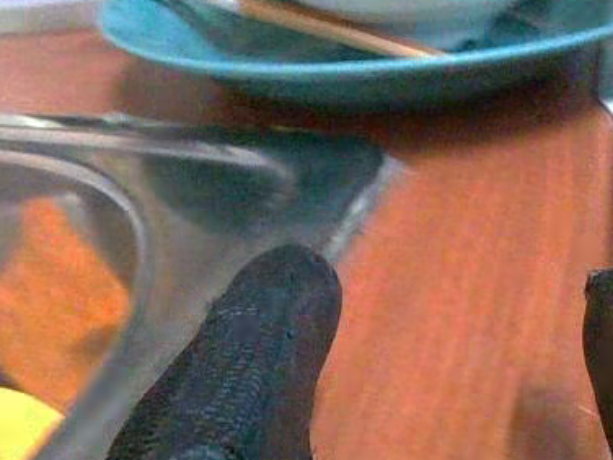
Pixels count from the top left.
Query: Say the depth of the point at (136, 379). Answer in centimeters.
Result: 13.9 centimeters
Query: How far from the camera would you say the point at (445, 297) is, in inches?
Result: 6.0 inches
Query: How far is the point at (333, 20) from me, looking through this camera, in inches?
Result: 9.9 inches
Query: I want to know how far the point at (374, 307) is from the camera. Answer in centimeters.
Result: 15.3 centimeters
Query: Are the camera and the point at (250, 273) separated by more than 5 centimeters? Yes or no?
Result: yes
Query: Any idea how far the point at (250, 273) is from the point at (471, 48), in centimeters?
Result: 20.9 centimeters
